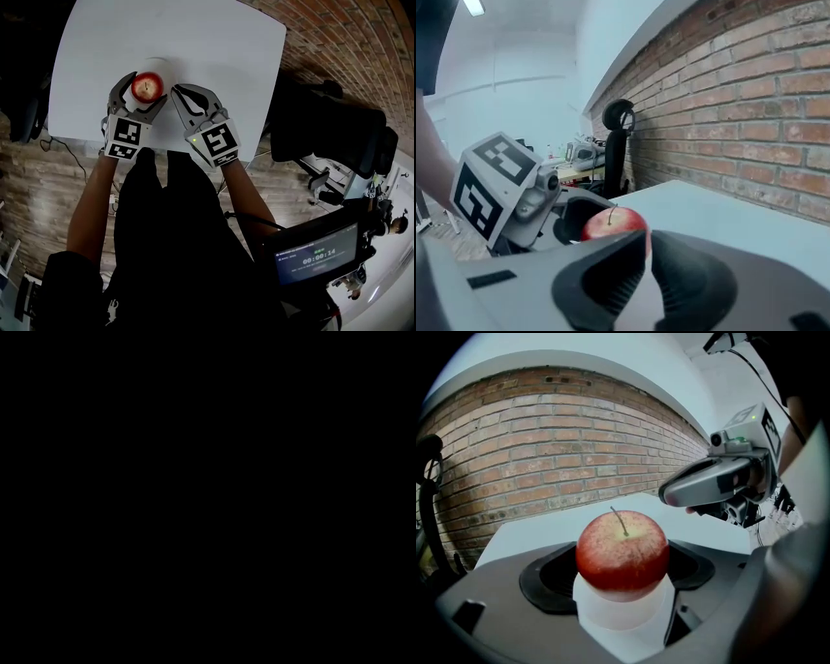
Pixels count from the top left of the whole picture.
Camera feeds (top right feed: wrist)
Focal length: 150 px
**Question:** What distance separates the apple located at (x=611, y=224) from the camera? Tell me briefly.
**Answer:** Along the camera's viewing axis, the apple located at (x=611, y=224) is 16.0 cm out.

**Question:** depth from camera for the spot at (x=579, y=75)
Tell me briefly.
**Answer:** Relative to the camera, the spot at (x=579, y=75) sits at a depth of 197.2 cm.

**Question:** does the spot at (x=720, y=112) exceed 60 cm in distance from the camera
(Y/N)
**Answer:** N

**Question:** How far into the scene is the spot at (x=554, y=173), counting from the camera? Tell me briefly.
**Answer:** The spot at (x=554, y=173) sits 17.1 cm from the camera.

